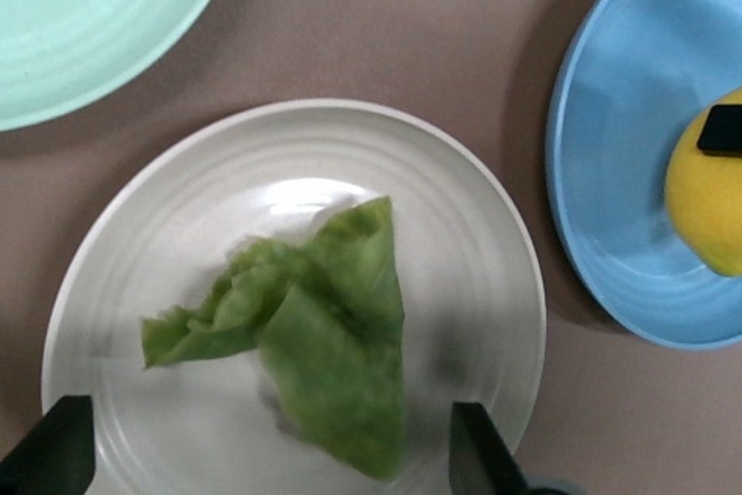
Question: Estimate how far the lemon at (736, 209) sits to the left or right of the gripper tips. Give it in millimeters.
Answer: 172 millimeters to the right

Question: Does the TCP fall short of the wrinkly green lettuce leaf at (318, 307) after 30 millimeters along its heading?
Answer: yes

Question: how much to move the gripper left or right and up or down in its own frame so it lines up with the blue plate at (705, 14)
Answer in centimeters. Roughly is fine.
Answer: 20 centimeters to the right, 14 centimeters up

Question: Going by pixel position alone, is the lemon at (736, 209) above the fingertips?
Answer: yes

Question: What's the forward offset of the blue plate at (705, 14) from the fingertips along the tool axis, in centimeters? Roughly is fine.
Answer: 13 centimeters

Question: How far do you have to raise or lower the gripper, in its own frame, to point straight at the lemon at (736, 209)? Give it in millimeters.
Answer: 53 millimeters up

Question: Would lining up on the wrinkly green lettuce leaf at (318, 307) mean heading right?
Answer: yes

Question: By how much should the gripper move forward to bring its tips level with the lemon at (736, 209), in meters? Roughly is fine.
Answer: 0.07 meters

